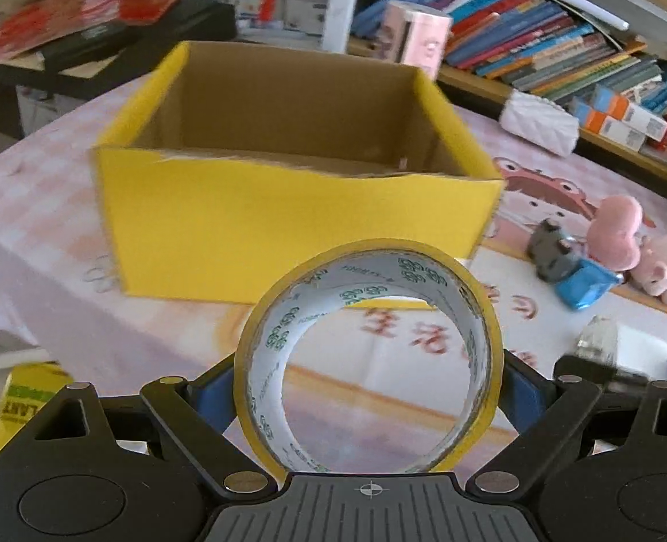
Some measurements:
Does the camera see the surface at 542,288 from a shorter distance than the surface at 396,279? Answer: No.
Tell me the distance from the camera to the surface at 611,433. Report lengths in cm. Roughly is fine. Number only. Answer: 8
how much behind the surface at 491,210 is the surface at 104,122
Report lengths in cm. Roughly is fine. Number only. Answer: 19
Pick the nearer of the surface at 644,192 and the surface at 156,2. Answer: surface at 644,192
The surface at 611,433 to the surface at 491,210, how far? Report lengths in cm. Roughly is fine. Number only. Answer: 19
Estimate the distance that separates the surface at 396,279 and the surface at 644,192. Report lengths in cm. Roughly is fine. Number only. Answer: 67
